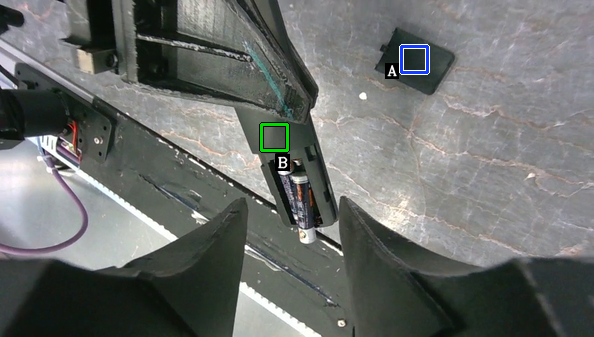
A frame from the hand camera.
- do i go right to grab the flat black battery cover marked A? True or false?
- True
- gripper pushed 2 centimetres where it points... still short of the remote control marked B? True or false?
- True
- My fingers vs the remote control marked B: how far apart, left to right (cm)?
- Left by 0.9 centimetres
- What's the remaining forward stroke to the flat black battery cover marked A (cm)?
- 16.0 centimetres
